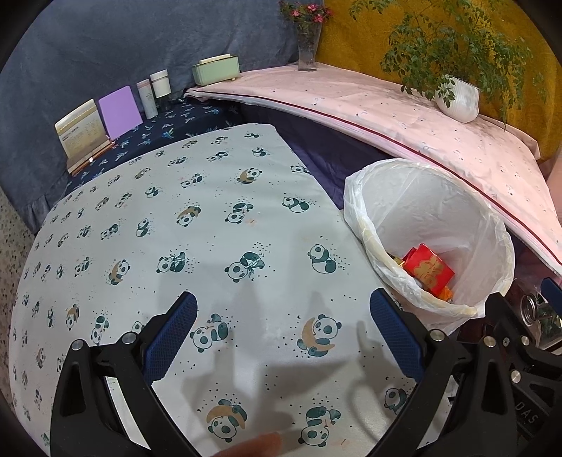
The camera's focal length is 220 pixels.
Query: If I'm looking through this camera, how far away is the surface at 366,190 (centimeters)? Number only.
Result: 26.5
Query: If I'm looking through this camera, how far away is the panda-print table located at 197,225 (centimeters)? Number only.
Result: 23.9
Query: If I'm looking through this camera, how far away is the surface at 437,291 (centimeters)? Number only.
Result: 29.3
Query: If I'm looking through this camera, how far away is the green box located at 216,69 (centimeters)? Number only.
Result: 67.8
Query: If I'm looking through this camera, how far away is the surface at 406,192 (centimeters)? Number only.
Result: 31.5
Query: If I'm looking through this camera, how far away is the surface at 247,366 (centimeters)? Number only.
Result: 13.9
